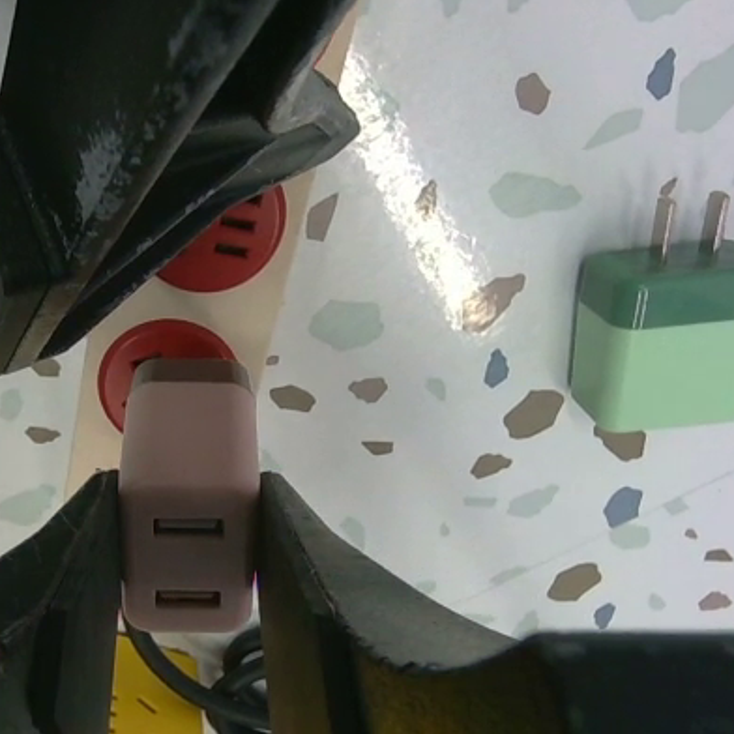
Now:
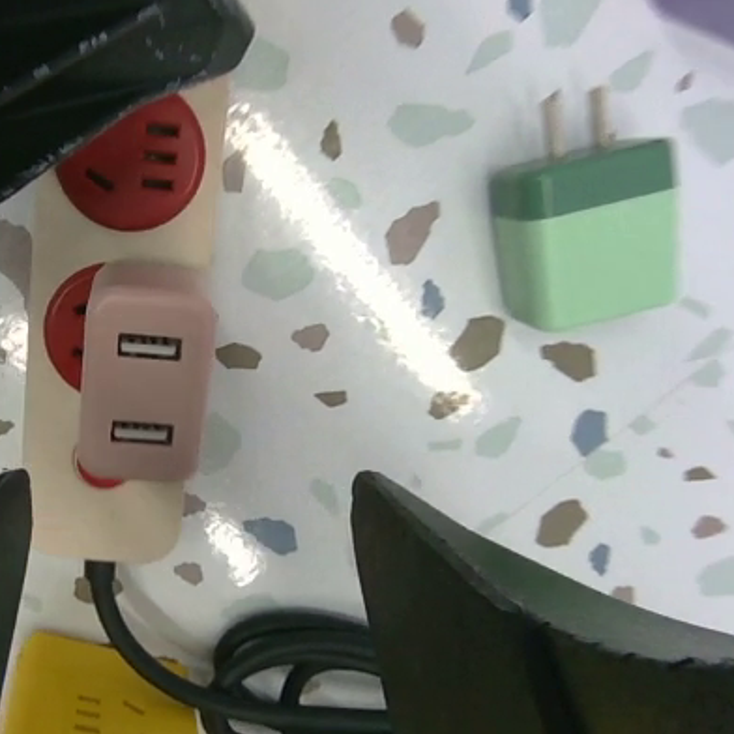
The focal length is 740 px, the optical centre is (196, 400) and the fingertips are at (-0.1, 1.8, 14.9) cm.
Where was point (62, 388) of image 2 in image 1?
[110, 426]
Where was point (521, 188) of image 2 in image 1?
[616, 291]
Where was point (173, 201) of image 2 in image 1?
[245, 268]
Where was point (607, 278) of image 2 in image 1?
[681, 390]
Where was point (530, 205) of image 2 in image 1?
[621, 311]
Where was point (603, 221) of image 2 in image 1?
[692, 335]
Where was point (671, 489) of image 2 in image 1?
[688, 565]
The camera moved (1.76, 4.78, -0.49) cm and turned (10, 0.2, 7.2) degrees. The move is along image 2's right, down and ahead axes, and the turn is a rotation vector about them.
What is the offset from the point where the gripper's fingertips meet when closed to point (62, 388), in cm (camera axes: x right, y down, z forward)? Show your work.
Match in image 1: (110, 426)
Lens distortion: small
Corrected for the turn = (110, 426) rotated by (-10, -0.2, -7.2) degrees = (118, 568)
Shift in y = 568 − 388 = 180 px
Pixels from centre = 568 − 400 = 168 px
Depth = (focal length × move down − pixels from centre × move ahead) ÷ shift = (740 × 4.78 − 168 × (-0.49)) ÷ 180 = (3537.2 − (-82.32)) ÷ 180 = 3619.52 ÷ 180 = 20.1 cm
Right of the camera = (x − centre x) × depth ÷ focal length = (62 − 196) × 20.1 ÷ 740 = -3.6 cm
Down from the camera = (y − centre y) × depth ÷ focal length = (388 − 400) × 20.1 ÷ 740 = -0.3 cm
Offset = (right, down, depth) − fingertips = (-3.6, -0.3, 20.1) − (-0.1, 1.8, 14.9) = (-3.5, -2.1, 5.2) cm
Is that point where the fingertips would close? no
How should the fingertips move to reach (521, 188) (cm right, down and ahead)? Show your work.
Match in image 1: (616, 291)
Lens distortion: small
Corrected for the turn = (616, 291) rotated by (-10, -0.2, -7.2) degrees = (597, 370)
Shift in y = 370 − 188 = 182 px
Pixels from centre = 370 − 400 = -30 px
Depth = (focal length × move down − pixels from centre × move ahead) ÷ shift = (740 × 4.78 − (-30) × (-0.49)) ÷ 182 = (3537.2 − 14.7) ÷ 182 = 3522.5 ÷ 182 = 19.4 cm
Right of the camera = (x − centre x) × depth ÷ focal length = (521 − 196) × 19.4 ÷ 740 = 8.5 cm
Down from the camera = (y − centre y) × depth ÷ focal length = (188 − 400) × 19.4 ÷ 740 = -5.6 cm
Offset = (right, down, depth) − fingertips = (8.5, -5.6, 19.4) − (-0.1, 1.8, 14.9) = (8.6, -7.4, 4.5) cm
Is that point where the fingertips would close? no
